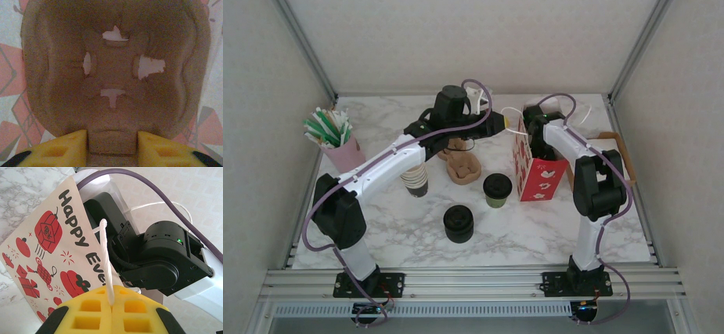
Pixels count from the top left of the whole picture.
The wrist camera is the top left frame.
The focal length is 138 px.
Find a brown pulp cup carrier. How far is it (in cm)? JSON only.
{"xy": [111, 69], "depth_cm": 11.1}
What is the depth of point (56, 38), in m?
0.09
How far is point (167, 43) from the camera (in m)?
0.09
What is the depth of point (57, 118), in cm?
8.6
